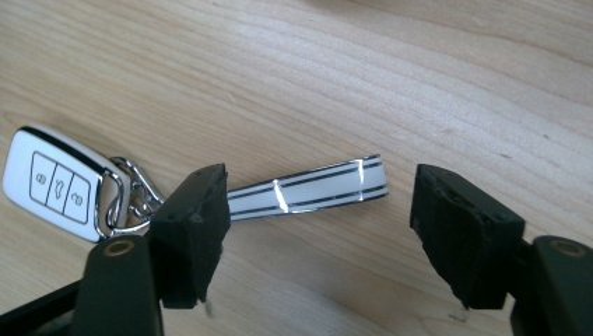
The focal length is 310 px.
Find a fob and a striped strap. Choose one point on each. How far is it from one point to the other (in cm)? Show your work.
Fob: pixel (59, 185), depth: about 14.8 cm
Striped strap: pixel (308, 185), depth: about 12.8 cm
Difference in the image plane: about 12.1 cm
Depth difference = 14.8 - 12.8 = 2.0 cm
Distance = sqrt(difference in the image plane^2 + depth difference^2) = sqrt(12.1^2 + 2.0^2) = 12.3 cm
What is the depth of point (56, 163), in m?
0.146
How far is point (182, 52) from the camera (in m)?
0.148
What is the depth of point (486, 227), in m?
0.066
